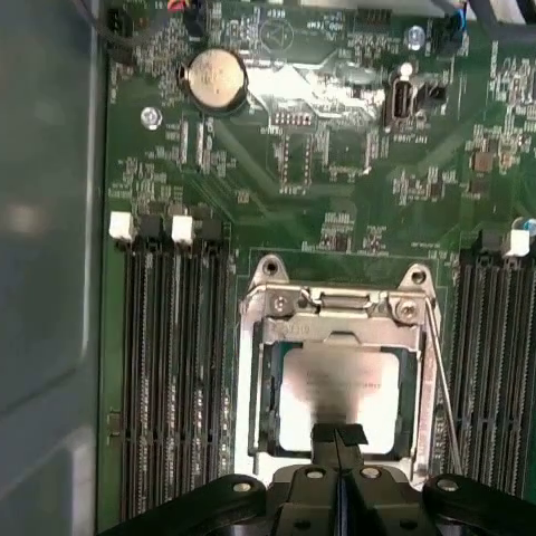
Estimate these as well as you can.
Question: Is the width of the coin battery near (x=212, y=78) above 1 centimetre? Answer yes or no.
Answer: Yes.

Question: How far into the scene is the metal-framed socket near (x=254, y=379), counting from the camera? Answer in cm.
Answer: 17.0 centimetres.

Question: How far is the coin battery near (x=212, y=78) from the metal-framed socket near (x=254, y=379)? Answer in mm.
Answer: 111 millimetres.

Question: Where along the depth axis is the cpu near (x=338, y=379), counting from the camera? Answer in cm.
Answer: 16.5 centimetres.

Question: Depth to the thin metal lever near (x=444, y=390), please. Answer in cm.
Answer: 17.2 centimetres.

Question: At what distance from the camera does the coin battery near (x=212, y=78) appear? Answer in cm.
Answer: 15.7 centimetres.

